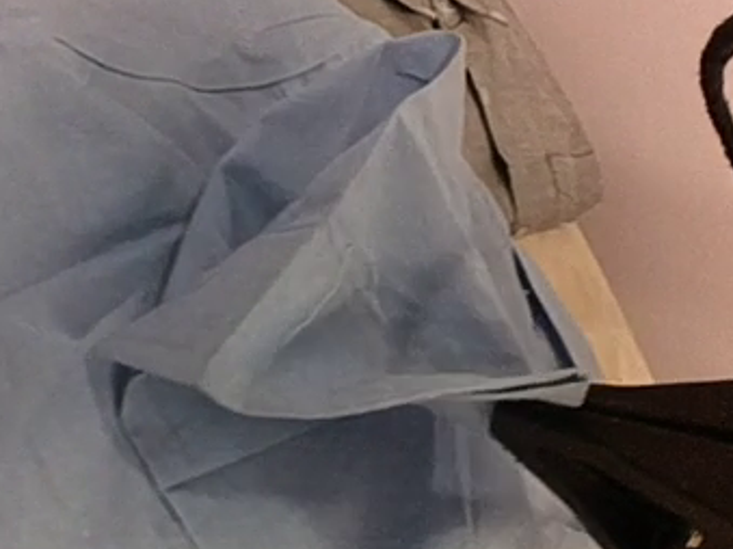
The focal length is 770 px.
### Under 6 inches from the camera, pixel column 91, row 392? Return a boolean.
false

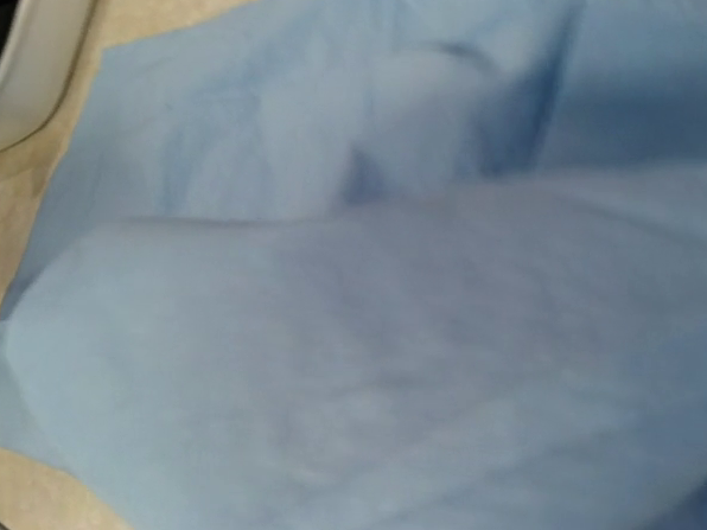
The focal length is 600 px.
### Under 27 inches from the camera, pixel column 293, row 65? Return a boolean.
true

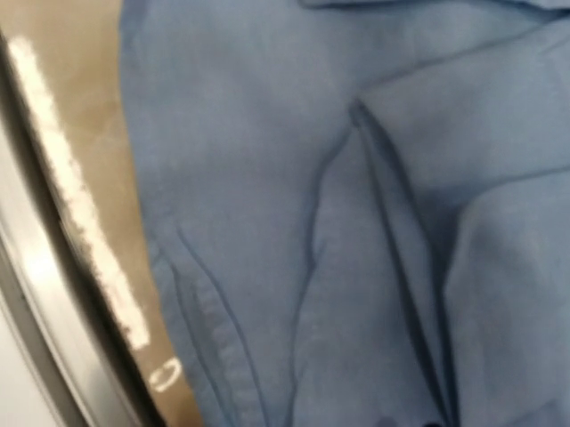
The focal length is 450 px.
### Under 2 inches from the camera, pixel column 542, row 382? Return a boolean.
false

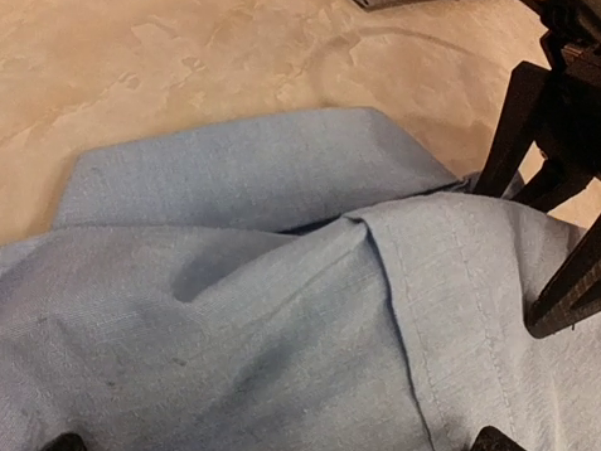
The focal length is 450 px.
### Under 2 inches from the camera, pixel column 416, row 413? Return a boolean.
false

